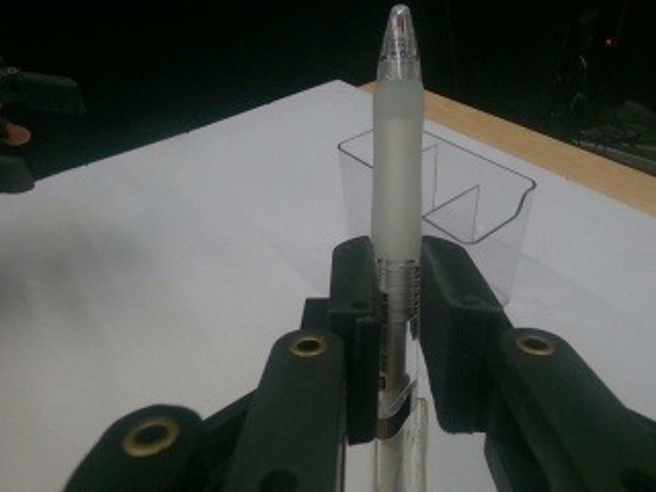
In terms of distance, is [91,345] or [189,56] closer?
[91,345]

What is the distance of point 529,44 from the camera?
141.8 centimetres

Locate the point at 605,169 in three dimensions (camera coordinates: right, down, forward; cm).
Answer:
(30.3, -8.4, 46.9)

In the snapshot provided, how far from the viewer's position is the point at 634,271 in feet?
1.088

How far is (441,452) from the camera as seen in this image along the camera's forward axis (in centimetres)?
24.3

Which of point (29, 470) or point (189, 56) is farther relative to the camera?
point (189, 56)

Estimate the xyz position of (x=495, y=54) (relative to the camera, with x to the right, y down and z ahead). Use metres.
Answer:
(0.555, -0.636, 1.445)

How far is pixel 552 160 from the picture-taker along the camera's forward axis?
49.0 centimetres

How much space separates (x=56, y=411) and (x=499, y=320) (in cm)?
31.0

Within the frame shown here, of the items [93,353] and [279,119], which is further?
[279,119]

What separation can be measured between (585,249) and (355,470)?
25.4 cm

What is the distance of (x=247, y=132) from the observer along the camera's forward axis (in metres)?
0.576

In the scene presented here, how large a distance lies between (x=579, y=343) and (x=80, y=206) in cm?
47.5

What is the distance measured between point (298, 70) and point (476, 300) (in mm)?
1268

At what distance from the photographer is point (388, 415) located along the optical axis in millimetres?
95

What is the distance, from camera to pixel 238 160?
522 mm

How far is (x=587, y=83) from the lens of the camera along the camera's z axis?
1.737 m

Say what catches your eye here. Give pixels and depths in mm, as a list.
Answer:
- frosted pen (398, 154): 90 mm
